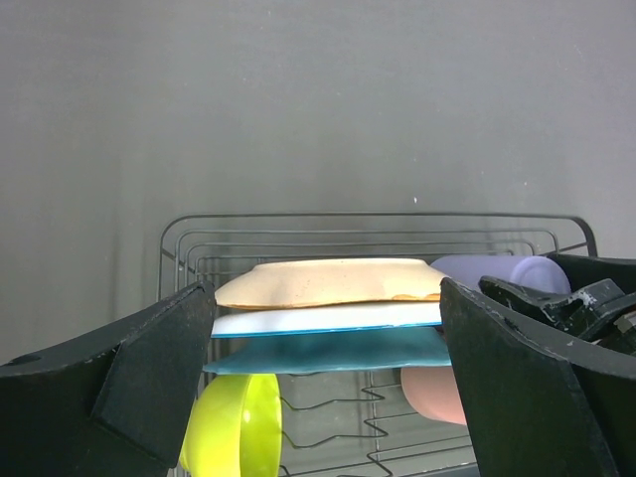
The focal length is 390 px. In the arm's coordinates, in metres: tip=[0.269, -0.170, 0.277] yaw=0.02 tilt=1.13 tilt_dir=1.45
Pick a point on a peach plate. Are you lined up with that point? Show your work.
Peach plate: at (328, 281)
Spot straight below the gripper: (288, 303)
Gap right in the picture ≈ 0.023 m
Gap up in the picture ≈ 0.014 m
Picture right, in the arm's axes = (cos(yaw), sin(yaw)) = (cos(0.02), sin(0.02)) = (1.000, 0.020)
Picture up, in the arm's axes = (-sin(yaw), cos(yaw)) = (-0.020, 1.000)
Move = gap right × picture right + gap up × picture up = 0.023 × (1.000, 0.020) + 0.014 × (-0.020, 1.000) = (0.023, 0.014) m
Target = tip + move = (0.269, -0.170) + (0.023, 0.014) = (0.292, -0.156) m
Distance to move = √(0.023² + 0.014²) = 0.027 m
Lined up (within 0.02 m)? 0.027 ≥ 0.02, so no
